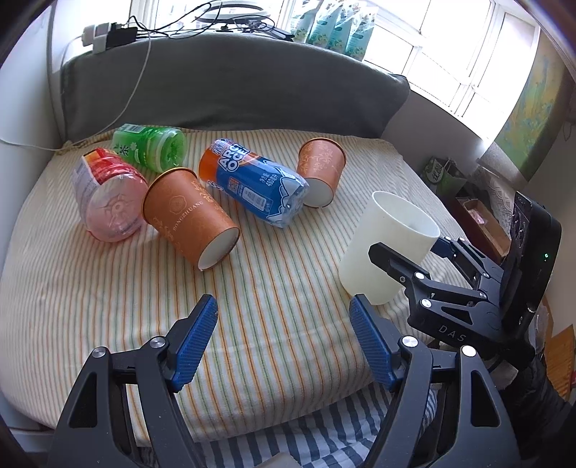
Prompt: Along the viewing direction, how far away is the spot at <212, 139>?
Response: 0.355 m

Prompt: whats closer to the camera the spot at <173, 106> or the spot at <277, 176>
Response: the spot at <277, 176>

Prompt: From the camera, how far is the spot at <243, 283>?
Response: 0.206 m

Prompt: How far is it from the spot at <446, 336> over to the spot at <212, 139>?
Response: 0.418 m

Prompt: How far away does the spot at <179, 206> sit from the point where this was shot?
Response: 0.173 m

